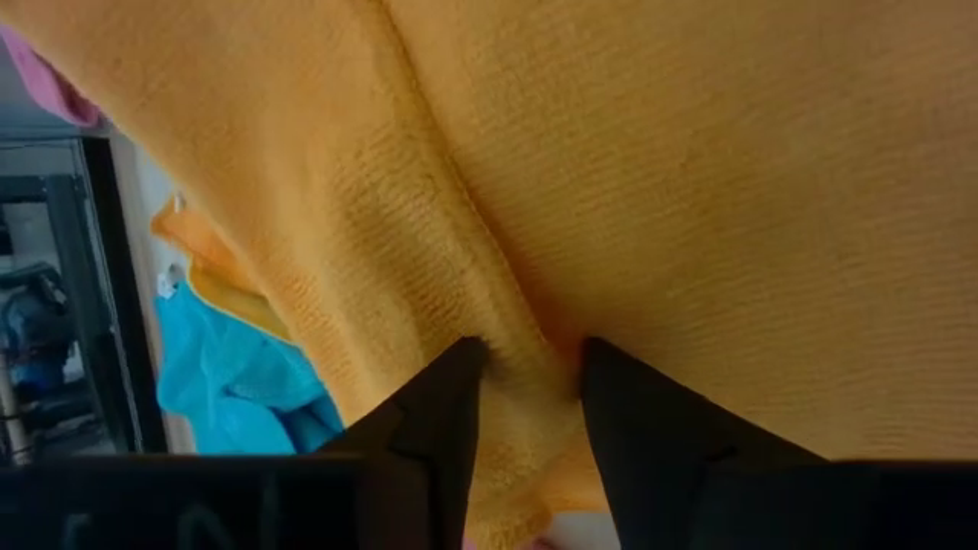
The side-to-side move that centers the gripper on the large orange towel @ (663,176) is 2.1 cm right.
